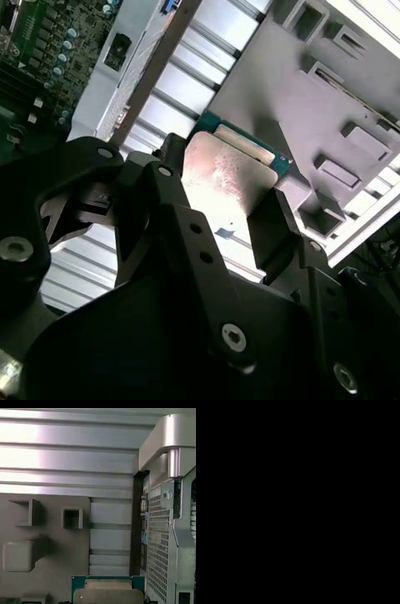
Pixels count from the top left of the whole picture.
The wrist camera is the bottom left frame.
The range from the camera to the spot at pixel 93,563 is 385 millimeters.
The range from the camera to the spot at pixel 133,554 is 370 millimeters.
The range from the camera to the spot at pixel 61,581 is 376 millimeters.
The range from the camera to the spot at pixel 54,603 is 373 millimeters.
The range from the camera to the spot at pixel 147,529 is 339 millimeters.
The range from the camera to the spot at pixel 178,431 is 227 millimeters.
